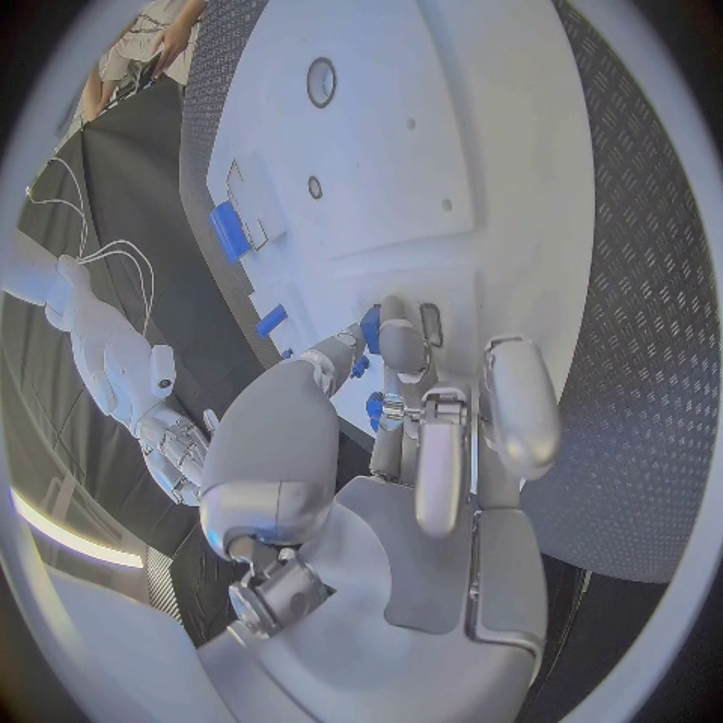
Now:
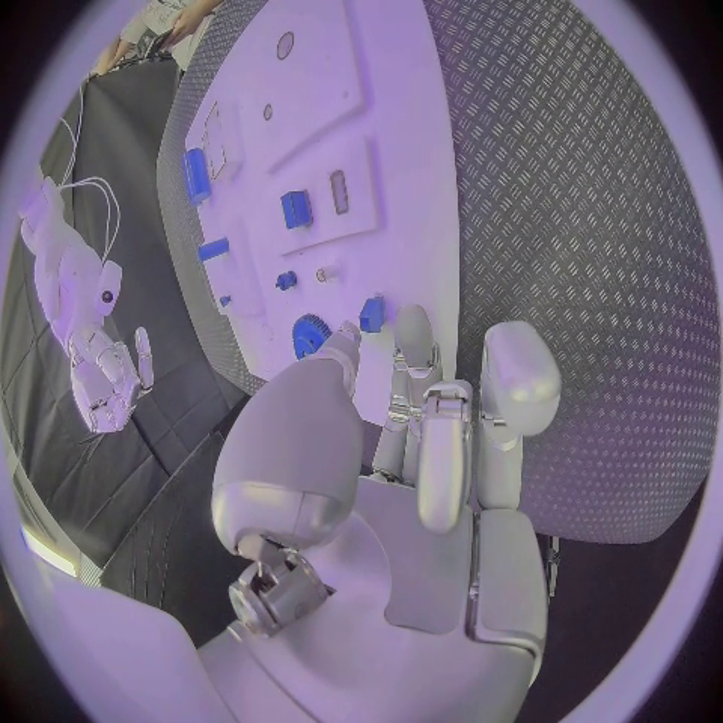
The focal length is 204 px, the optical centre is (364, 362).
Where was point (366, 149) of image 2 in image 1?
[474, 288]
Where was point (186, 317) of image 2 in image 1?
[236, 320]
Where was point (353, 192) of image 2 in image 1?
[452, 330]
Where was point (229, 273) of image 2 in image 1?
[290, 332]
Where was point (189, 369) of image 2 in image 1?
[245, 369]
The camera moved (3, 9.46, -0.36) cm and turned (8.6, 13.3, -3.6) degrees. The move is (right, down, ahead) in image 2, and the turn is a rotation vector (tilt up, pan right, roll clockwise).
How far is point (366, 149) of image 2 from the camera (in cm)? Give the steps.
Same point in image 1: (474, 288)
Lens distortion: too large to triangulate
Estimated depth: about 10.2 cm
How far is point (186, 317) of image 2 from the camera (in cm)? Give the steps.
Same point in image 1: (236, 320)
Lens distortion: too large to triangulate
Estimated depth: about 83.3 cm
